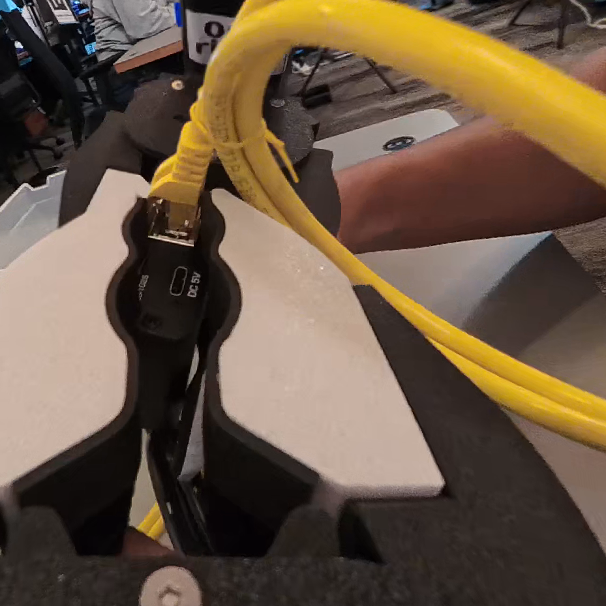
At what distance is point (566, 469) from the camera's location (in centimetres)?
29.1

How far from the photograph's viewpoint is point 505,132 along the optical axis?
0.338 m

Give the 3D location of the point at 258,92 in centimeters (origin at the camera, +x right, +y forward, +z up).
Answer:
(-0.9, 9.3, 3.9)

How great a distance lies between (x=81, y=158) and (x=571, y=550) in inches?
6.57

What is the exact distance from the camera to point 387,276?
430 millimetres

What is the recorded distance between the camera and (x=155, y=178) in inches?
4.77

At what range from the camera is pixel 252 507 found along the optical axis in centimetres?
7.7

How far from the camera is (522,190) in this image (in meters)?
0.342

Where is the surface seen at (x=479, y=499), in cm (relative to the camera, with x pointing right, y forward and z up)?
(1.9, 7.1, -2.2)

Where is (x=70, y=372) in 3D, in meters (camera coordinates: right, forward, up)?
(-0.035, 0.073, -0.010)

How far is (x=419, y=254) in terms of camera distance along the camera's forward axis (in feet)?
1.449

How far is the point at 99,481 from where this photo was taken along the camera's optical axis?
69mm

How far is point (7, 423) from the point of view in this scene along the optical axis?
6.5 cm
